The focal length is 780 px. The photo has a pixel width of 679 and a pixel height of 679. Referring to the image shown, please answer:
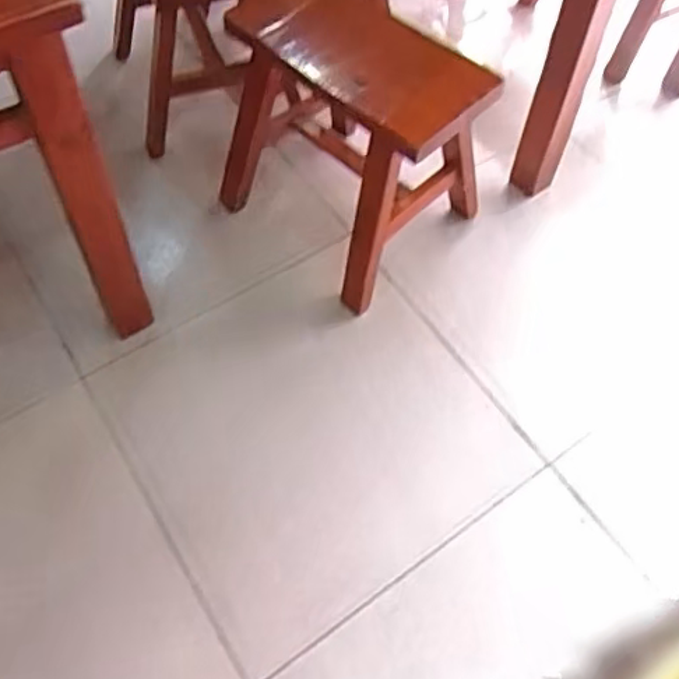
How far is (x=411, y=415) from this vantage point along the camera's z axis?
4.826 ft

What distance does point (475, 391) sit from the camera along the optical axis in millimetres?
1480

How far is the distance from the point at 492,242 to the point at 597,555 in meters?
0.62

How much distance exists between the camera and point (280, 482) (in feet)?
4.65

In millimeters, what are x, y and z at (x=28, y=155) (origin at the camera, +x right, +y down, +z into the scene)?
(-627, -372, 1543)

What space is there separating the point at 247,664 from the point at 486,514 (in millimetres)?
443

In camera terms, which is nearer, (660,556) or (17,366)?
(660,556)

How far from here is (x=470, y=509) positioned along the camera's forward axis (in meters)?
1.38

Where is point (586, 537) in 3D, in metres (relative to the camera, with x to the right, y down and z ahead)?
(0.407, 0.317, 1.353)

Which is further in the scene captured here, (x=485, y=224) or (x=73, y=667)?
(x=485, y=224)

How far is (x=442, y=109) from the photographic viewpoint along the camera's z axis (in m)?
1.20

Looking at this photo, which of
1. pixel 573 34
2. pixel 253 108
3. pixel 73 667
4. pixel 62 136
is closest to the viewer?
pixel 62 136

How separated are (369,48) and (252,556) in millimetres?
868

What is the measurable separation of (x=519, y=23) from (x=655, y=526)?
1.32 meters

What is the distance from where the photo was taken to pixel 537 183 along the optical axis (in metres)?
1.67

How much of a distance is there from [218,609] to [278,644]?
0.11 metres

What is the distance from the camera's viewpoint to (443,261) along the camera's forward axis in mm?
1592

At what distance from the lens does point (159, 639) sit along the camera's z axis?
1.27 metres

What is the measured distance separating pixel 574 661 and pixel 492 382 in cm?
46.6

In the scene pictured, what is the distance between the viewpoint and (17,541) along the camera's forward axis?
51.99 inches

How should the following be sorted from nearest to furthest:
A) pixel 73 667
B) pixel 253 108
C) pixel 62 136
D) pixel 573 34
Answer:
1. pixel 62 136
2. pixel 73 667
3. pixel 573 34
4. pixel 253 108

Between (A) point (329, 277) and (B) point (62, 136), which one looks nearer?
(B) point (62, 136)

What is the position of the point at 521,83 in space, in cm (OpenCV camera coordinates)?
(52.1, -73.1, 214.0)
